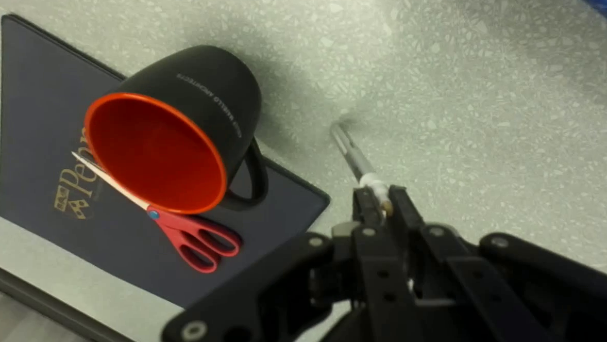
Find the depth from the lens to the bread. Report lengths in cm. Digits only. not in frame
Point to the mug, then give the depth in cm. x=212, y=84, 22.0 cm
